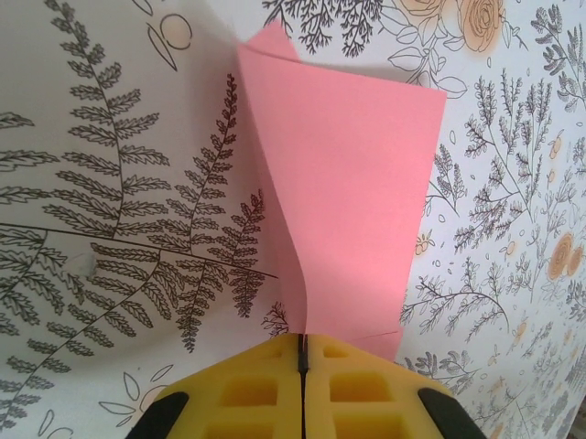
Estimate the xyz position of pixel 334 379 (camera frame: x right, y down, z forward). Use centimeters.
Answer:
(0.7, 3.1, 6.9)

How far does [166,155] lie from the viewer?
0.286 feet

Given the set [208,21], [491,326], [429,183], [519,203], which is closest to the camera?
[208,21]

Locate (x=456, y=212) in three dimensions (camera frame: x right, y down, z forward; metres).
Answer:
(0.077, -0.004, 0.171)

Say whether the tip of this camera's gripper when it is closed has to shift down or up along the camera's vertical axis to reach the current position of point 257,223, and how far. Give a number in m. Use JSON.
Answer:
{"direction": "up", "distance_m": 0.033}

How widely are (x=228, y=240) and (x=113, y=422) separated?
0.196 feet

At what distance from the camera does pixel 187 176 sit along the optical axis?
9.2 cm

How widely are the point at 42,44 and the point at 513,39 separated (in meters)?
0.180

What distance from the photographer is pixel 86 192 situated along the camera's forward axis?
7.9 centimetres

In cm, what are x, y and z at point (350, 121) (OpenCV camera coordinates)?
(1.7, -3.2, 11.4)

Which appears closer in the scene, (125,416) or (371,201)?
(125,416)

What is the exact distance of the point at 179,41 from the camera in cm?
8.2

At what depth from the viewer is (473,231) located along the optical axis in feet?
0.613

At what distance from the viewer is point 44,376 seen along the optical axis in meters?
0.085

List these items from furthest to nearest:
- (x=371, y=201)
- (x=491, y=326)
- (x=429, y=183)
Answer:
(x=491, y=326), (x=429, y=183), (x=371, y=201)

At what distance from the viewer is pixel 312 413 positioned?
57 millimetres

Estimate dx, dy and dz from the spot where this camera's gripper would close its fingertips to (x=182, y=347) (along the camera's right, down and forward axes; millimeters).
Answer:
(-35, 3, 11)

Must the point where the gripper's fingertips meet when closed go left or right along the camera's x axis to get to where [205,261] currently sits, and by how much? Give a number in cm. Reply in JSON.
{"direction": "left", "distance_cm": 2.7}

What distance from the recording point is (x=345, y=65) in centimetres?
11.1

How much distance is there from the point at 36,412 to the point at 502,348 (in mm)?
280

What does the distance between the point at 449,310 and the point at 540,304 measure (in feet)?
0.473

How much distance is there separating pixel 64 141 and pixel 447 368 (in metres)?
0.224

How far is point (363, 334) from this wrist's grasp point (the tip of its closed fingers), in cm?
6.7

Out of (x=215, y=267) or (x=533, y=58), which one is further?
(x=533, y=58)

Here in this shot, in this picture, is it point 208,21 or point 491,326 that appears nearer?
point 208,21

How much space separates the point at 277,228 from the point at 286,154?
0.023 meters

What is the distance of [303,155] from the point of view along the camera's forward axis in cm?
10.9
